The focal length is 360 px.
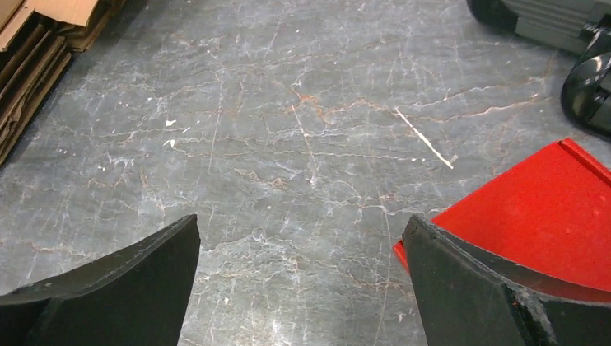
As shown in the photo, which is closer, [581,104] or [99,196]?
[581,104]

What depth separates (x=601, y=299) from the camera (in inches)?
2.48

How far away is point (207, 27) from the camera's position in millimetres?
397

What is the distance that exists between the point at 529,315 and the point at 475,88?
9.93 inches

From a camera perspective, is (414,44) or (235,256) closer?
(235,256)

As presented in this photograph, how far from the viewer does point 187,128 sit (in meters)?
0.333

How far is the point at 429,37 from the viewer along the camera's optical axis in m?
0.316

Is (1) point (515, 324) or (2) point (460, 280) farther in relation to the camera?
(2) point (460, 280)

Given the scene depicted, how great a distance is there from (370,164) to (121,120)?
0.257 m

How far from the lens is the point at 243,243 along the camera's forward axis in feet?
0.872

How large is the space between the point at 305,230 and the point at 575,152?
0.178 metres

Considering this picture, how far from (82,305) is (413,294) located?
196 mm

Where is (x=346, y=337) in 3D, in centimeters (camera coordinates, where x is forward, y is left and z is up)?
(22.0, -2.6, -10.3)

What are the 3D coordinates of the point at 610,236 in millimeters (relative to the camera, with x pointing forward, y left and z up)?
(191, -166, -34)

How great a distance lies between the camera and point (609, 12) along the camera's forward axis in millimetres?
221

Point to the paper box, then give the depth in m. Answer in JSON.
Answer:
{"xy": [558, 217], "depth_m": 0.201}

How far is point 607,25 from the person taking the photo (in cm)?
22.2

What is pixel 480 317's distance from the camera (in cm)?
8.4
